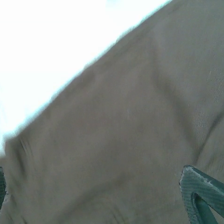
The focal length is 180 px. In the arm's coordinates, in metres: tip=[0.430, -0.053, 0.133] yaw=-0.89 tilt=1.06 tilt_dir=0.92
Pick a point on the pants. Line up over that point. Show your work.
Pants: at (128, 121)
Where the gripper would land: (141, 200)
Offset right in the image: about -0.003 m
Offset up in the image: about 0.098 m
Image right, in the arm's axes = (cos(yaw), sin(yaw)) = (cos(-0.89), sin(-0.89)) = (0.629, -0.777)
Image up, in the arm's axes = (-sin(yaw), cos(yaw)) = (0.777, 0.629)
Move = offset right * image right + offset up * image up = -0.003 * (0.629, -0.777) + 0.098 * (0.777, 0.629) = (0.074, 0.064) m
Target = tip + move = (0.430, -0.053) + (0.074, 0.064) = (0.504, 0.011) m
Length of the move = sqrt(0.074^2 + 0.064^2) = 0.098 m
Lined up already (within 0.02 m)? 0.098 >= 0.02, so no
